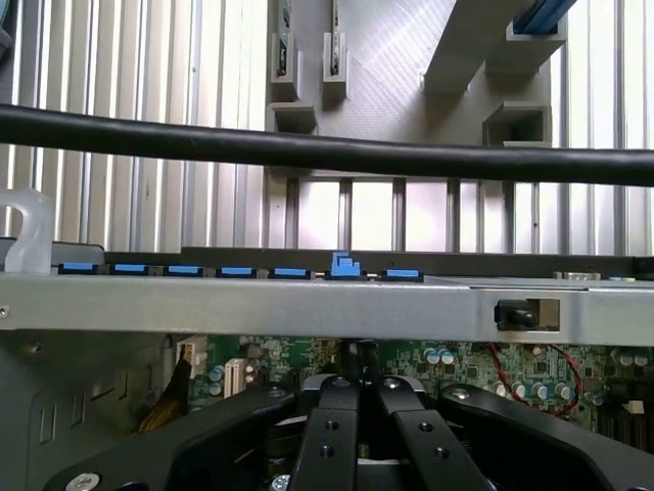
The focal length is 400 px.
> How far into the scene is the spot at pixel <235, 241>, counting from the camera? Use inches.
About 11.6 inches
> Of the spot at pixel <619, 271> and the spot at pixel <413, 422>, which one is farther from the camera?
The spot at pixel <619, 271>
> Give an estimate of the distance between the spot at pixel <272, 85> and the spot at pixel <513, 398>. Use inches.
About 10.4 inches
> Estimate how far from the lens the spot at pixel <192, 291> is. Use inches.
About 4.9 inches
